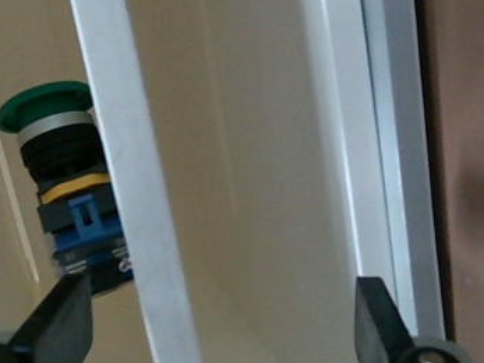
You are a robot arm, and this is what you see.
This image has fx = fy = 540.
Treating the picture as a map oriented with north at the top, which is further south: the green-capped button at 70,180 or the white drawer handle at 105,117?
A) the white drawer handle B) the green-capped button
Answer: B)
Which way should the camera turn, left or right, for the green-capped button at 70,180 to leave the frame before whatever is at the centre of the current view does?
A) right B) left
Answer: A)
